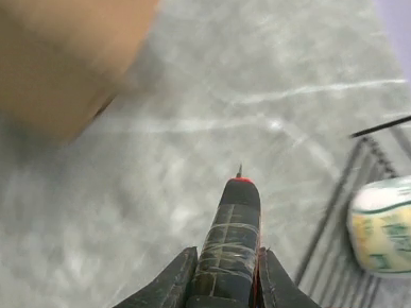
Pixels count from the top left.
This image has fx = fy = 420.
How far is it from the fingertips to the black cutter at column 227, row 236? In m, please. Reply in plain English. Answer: My estimate: 0.011 m.
